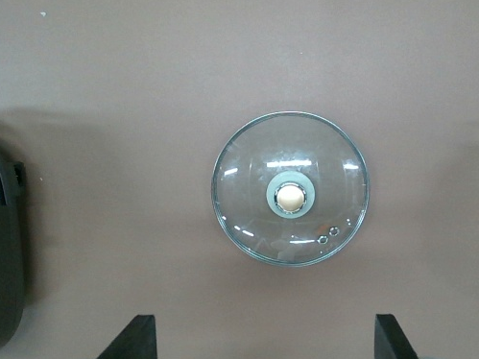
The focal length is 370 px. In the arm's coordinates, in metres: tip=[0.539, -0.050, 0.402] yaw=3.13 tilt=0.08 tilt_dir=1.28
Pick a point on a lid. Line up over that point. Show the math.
Lid: pixel (290, 178)
Going straight down, the gripper lands at: (288, 185)
Error right in the picture ~ 0.003 m
Error up in the picture ~ 0.008 m
Picture right, in the arm's axes = (cos(yaw), sin(yaw)) = (cos(3.13), sin(3.13)) = (-1.000, 0.012)
Picture up, in the arm's axes = (-sin(yaw), cos(yaw)) = (-0.012, -1.000)
Move = error right * picture right + error up * picture up = 0.003 * (-1.000, 0.012) + 0.008 * (-0.012, -1.000) = (-0.003, -0.008) m
Goal = tip + move = (0.539, -0.050) + (-0.003, -0.008) = (0.536, -0.058) m
Distance to move = sqrt((-0.003)**2 + (-0.008)**2) = 0.009 m
Already lined up (within 0.02 m)? 0.009 < 0.02, so yes
